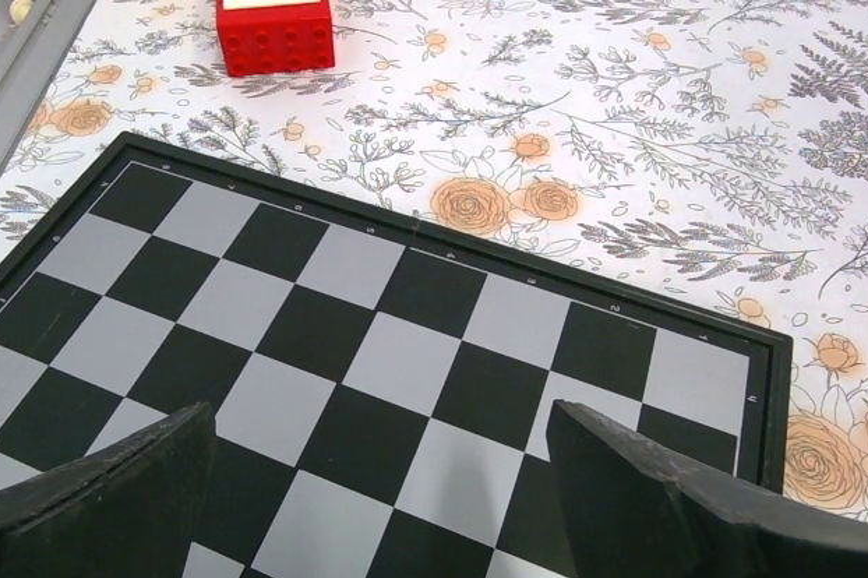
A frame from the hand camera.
<question>Is the red windowed toy block at pixel (274, 38) within 46 mm of the gripper's line of approach?</question>
<answer>no</answer>
<question>What forward advance puts the fingertips level with the red windowed toy block at pixel (274, 38), in millimeters?</question>
<answer>around 267 mm</answer>
